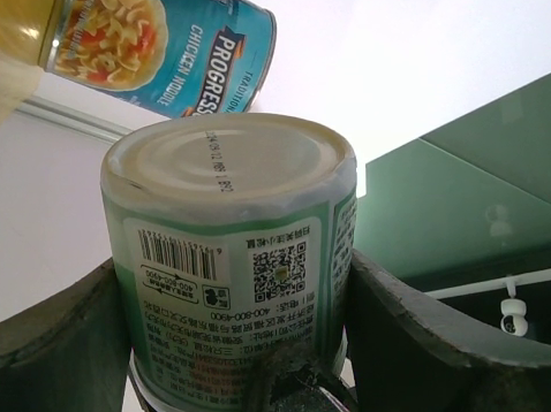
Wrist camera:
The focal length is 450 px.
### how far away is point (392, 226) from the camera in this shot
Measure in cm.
141.1 centimetres.

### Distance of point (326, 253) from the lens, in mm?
101 millimetres.

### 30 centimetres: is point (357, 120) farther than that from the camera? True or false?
True.

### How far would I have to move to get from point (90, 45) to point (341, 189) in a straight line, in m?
0.178 metres.

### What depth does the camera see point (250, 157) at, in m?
0.107 metres.

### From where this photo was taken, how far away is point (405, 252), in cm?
162.5 centimetres.

